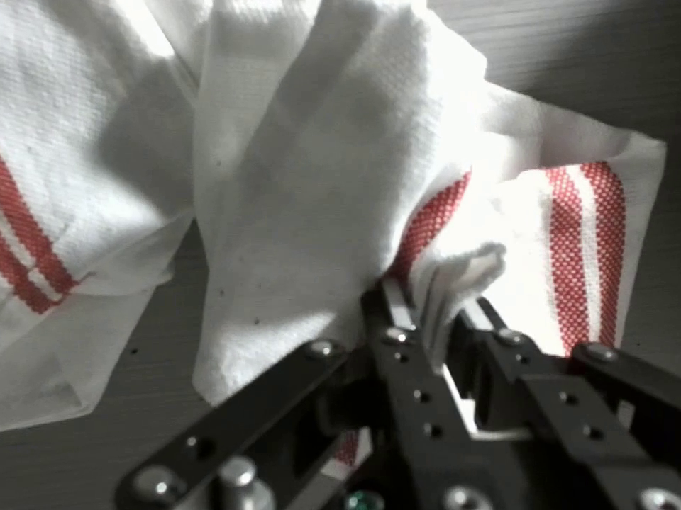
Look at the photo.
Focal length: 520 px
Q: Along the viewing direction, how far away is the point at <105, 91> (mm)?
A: 176 millimetres
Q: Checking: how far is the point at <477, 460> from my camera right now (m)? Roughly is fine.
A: 0.08 metres
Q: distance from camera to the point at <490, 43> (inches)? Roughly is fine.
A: 8 inches
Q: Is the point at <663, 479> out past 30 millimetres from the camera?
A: yep
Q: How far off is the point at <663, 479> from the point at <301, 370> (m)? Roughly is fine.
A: 0.07 metres
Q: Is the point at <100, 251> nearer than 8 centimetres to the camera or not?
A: nope
